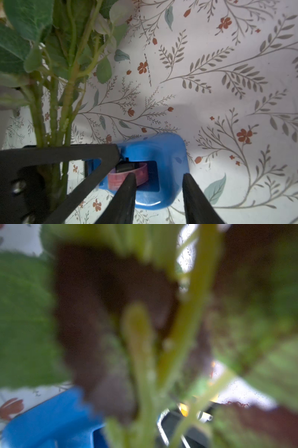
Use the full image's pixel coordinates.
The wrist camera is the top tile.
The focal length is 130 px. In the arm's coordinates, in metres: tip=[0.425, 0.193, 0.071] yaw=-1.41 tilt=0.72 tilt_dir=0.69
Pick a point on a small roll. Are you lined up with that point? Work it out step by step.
Small roll: at (141, 176)
Where the gripper would land if it went straight down: (162, 178)
Offset right in the image ≈ -0.022 m
Offset up in the image ≈ -0.003 m
Image right, in the arm's axes = (cos(yaw), sin(yaw)) = (cos(-1.41), sin(-1.41)) = (0.160, -0.987)
Image up, in the arm's axes = (-sin(yaw), cos(yaw)) = (0.987, 0.160)
Move = offset right × image right + offset up × image up = -0.022 × (0.160, -0.987) + (-0.003) × (0.987, 0.160) = (-0.006, 0.021) m
New position = tip + move = (0.425, 0.193) + (-0.006, 0.021) = (0.419, 0.214) m
Length of the move = √((-0.006)² + 0.021²) = 0.022 m
Lined up (within 0.02 m)? 0.022 ≥ 0.02, so no
